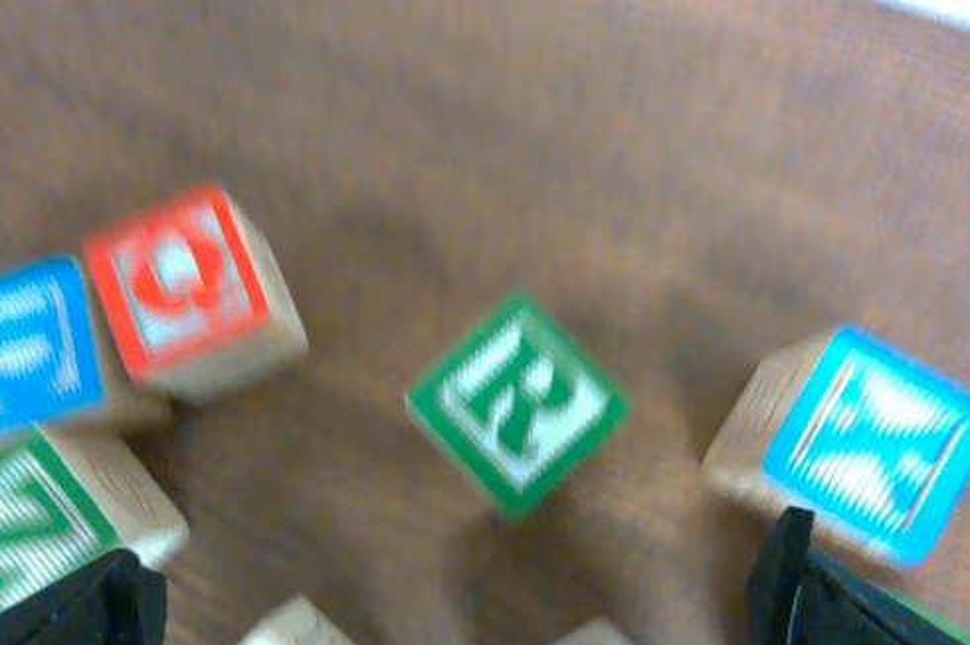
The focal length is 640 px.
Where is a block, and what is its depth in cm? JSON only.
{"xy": [187, 277], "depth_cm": 12.4}
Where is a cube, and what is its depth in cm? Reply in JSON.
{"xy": [64, 501], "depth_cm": 11.9}
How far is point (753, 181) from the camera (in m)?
0.152
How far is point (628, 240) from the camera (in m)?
0.151
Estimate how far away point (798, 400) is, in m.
0.112
